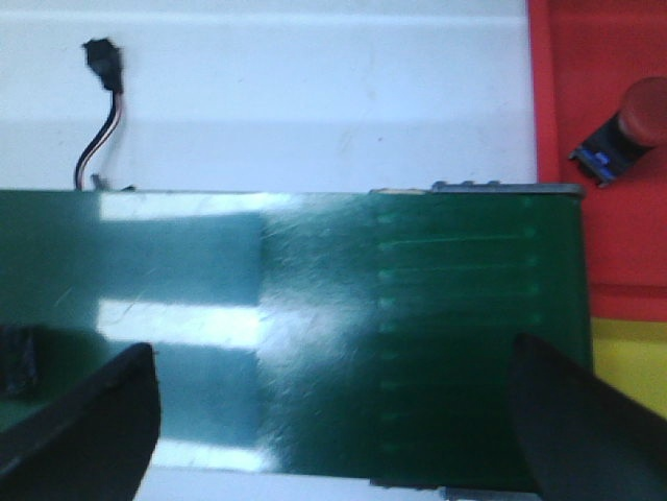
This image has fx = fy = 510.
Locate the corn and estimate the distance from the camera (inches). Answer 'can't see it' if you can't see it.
can't see it
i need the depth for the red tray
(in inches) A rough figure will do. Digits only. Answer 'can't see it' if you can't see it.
13
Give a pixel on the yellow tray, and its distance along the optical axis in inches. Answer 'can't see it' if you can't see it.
(x=631, y=366), 12 inches
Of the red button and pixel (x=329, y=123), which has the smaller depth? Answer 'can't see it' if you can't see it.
red button
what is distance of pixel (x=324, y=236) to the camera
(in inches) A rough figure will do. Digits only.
11
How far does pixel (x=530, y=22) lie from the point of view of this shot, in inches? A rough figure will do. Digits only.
13
